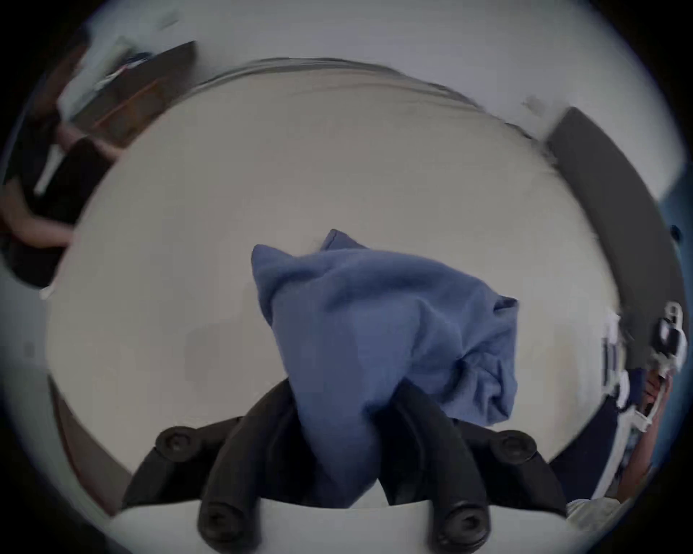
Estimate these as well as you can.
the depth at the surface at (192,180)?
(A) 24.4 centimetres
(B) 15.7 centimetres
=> (A) 24.4 centimetres
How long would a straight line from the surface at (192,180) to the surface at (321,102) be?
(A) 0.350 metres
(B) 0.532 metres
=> (A) 0.350 metres
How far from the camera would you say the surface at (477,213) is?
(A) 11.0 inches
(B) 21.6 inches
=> (A) 11.0 inches
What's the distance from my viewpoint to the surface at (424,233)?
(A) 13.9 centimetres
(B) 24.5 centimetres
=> (B) 24.5 centimetres
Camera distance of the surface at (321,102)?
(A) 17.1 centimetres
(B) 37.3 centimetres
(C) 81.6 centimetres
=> (B) 37.3 centimetres
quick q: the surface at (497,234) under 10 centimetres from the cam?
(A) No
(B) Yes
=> (A) No
